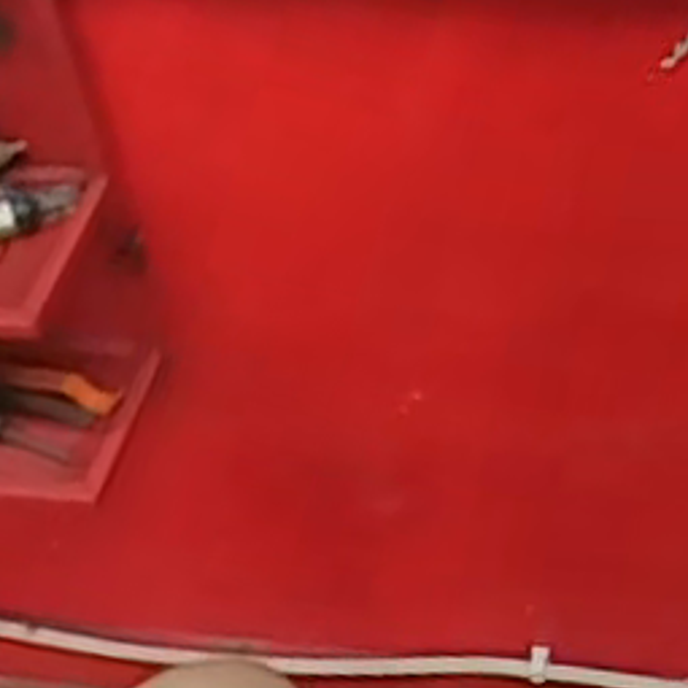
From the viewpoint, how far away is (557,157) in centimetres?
121.5

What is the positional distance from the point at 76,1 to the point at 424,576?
0.639 metres

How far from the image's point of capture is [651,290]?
4.302ft

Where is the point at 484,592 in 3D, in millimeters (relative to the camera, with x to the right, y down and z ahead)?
(131, 230, 1574)

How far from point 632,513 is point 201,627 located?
0.478 metres

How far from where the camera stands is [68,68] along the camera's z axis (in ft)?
4.115

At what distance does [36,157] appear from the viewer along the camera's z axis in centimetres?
132.0

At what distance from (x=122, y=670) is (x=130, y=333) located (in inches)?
20.98

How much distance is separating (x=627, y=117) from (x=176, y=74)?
329 mm

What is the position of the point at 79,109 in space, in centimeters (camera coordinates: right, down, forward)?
(-20.1, -17.9, 127.9)

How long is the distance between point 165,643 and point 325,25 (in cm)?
85.6

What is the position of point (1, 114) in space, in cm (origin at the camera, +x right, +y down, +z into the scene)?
(-26.2, -17.6, 129.1)

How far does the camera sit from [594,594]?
1.572 m

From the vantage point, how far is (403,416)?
142.0 centimetres

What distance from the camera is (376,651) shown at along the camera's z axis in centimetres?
167.6

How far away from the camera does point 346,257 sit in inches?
51.72

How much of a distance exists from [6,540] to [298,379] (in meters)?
0.463

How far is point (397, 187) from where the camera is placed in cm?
124.4
